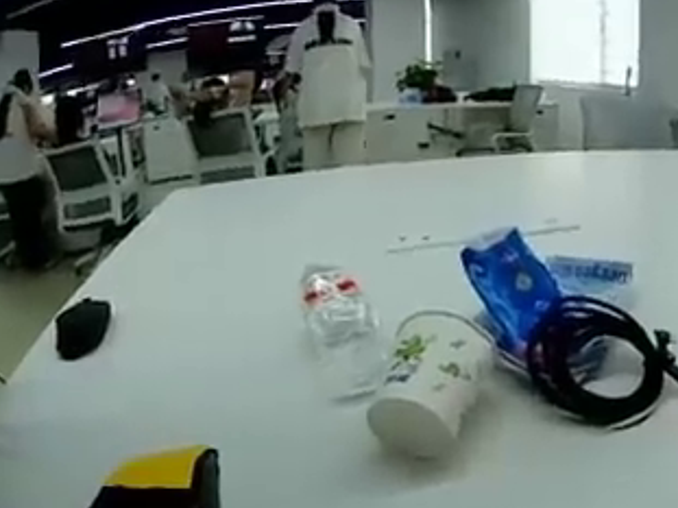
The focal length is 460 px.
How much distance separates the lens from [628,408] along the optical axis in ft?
0.834

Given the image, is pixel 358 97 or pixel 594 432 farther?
pixel 358 97

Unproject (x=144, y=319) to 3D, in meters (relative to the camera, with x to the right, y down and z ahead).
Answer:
(-0.225, 0.073, 0.490)

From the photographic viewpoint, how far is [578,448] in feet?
0.802

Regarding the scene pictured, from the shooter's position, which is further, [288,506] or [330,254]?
[330,254]

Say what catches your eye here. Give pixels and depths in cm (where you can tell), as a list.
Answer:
- tipped paper cup [428, 382]: 25.6 cm
- blue packet [515, 286]: 36.6 cm
- coiled black cable [594, 356]
- black mouse [81, 325]: 43.8 cm
- clear wrapper [330, 304]

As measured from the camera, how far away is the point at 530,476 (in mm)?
234

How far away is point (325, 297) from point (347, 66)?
1.979m

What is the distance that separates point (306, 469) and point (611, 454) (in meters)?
0.194

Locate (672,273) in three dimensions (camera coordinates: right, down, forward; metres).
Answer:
(0.383, 0.025, 0.432)

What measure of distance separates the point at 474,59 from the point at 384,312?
605.8cm

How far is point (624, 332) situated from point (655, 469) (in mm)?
126

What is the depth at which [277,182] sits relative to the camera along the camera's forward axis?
1085 mm

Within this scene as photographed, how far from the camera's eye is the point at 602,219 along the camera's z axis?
0.632 m

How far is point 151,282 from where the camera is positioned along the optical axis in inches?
23.17

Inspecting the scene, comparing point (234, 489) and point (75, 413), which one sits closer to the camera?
point (234, 489)

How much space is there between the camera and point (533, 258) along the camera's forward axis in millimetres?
371

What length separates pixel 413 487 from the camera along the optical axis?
9.65 inches
